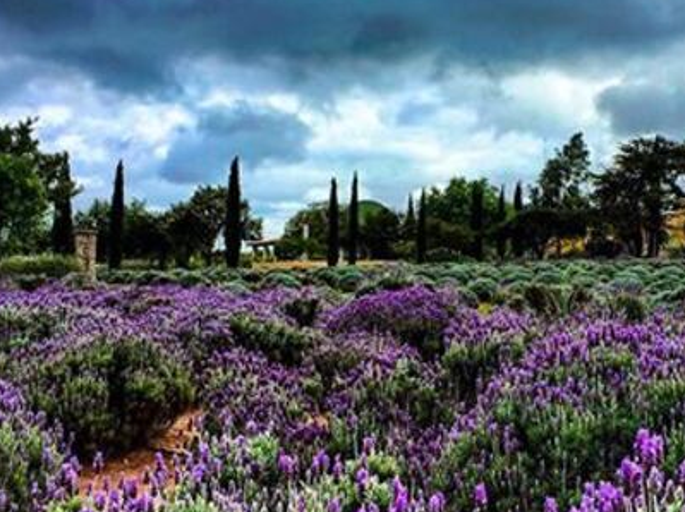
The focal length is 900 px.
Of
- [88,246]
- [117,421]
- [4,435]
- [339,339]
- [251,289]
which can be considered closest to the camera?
[4,435]

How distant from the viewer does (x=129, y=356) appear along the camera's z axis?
348 inches

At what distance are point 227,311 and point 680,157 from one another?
187 ft

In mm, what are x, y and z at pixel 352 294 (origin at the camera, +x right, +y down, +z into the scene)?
(233, 795, 18516)

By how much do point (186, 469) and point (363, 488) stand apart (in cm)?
145

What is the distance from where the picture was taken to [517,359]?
27.2ft

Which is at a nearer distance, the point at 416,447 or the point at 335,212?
the point at 416,447

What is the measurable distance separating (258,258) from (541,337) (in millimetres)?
70565

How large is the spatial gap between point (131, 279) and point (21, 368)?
22967mm

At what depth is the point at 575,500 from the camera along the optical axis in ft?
15.2

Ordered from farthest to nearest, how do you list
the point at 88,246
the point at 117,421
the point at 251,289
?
1. the point at 88,246
2. the point at 251,289
3. the point at 117,421

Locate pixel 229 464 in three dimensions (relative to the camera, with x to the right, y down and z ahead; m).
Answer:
(-0.73, 1.37, 6.02)

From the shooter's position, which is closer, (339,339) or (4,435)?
(4,435)

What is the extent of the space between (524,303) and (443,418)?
307 inches

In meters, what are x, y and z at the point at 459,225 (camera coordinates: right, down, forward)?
(9.70, -2.46, 74.30)

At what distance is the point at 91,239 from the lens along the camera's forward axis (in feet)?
94.9

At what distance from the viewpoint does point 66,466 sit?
6101 mm

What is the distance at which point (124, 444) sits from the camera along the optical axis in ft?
26.2

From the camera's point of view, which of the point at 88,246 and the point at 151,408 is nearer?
the point at 151,408

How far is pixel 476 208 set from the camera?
61.9 meters

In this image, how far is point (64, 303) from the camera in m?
12.9

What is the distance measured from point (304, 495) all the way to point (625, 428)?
2.02m

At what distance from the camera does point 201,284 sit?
78.9 feet
